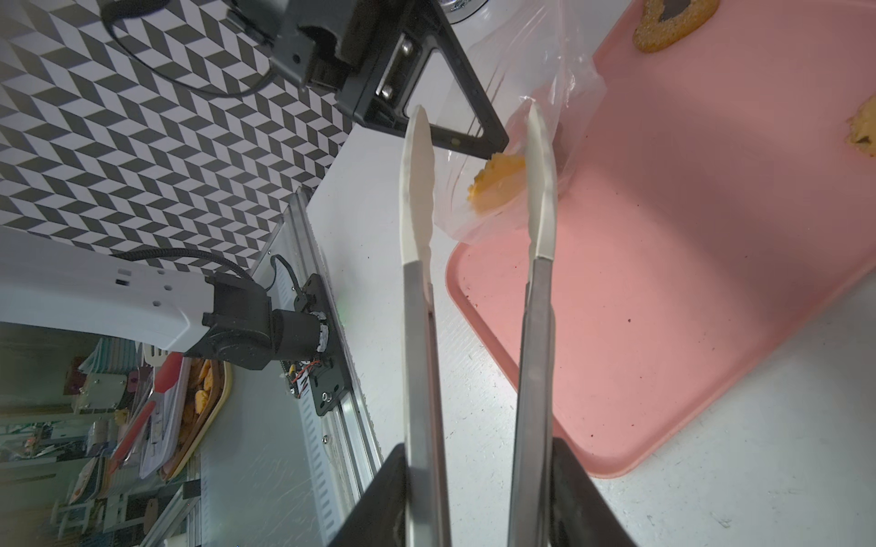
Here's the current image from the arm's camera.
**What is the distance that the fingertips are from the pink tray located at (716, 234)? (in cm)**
20.0 centimetres

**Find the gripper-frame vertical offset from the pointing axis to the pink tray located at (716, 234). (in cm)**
up 2.9 centimetres

